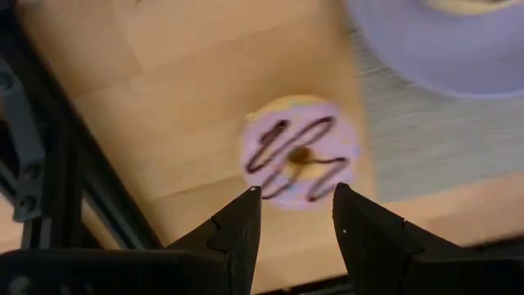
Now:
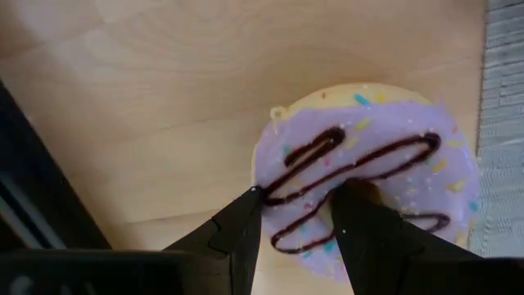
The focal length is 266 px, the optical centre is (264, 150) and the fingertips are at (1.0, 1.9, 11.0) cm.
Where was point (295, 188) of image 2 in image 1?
[267, 156]
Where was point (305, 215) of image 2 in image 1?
[274, 172]
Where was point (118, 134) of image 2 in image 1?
[152, 137]
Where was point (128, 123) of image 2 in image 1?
[158, 130]
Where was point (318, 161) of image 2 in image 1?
[276, 139]
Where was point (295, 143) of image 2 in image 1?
[262, 131]
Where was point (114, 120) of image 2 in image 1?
[148, 129]
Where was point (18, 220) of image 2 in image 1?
[94, 203]
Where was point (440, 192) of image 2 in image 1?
[340, 145]
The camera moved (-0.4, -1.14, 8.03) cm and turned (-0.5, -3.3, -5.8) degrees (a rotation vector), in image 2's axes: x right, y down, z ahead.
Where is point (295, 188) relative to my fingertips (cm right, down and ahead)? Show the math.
Same point in image 1: (267, 156)
Lens distortion: small
With the camera's turn undone = (267, 156) rotated by (0.5, 3.3, 5.8) degrees = (282, 155)
Parallax in y = 155 - 188 = -33 px
Pixels from centre = 155 - 150 = 5 px
Depth = (focal length · move down - pixels from centre · move ahead) / parallax = (266 · (-1.14) - 5 · 8.03) / (-33) = (-303.24 - 40.15) / (-33) = -343.39 / (-33) = 10.4 cm
Right of the camera = (x - centre x) · depth / focal length = (295 - 264) · 10.4 / 266 = 1.2 cm
Down from the camera = (y - centre y) · depth / focal length = (188 - 150) · 10.4 / 266 = 1.5 cm
Offset = (right, down, depth) - fingertips = (1.2, 1.5, 10.4) - (1.0, 1.9, 11.0) = (0.2, -0.4, -0.6) cm
Between the fingers? yes
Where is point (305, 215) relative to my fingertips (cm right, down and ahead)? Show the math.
Same point in image 1: (274, 172)
Lens distortion: small
With the camera's turn undone = (274, 172) rotated by (0.5, 3.3, 5.8) degrees = (287, 171)
Parallax in y = 171 - 215 = -44 px
Pixels from centre = 171 - 150 = 21 px
Depth = (focal length · move down - pixels from centre · move ahead) / parallax = (266 · (-1.14) - 21 · 8.03) / (-44) = (-303.24 - 168.63) / (-44) = -471.87 / (-44) = 10.7 cm
Right of the camera = (x - centre x) · depth / focal length = (305 - 264) · 10.7 / 266 = 1.6 cm
Down from the camera = (y - centre y) · depth / focal length = (215 - 150) · 10.7 / 266 = 2.6 cm
Offset = (right, down, depth) - fingertips = (1.6, 2.6, 10.7) - (1.0, 1.9, 11.0) = (0.6, 0.7, -0.3) cm
Between the fingers? yes
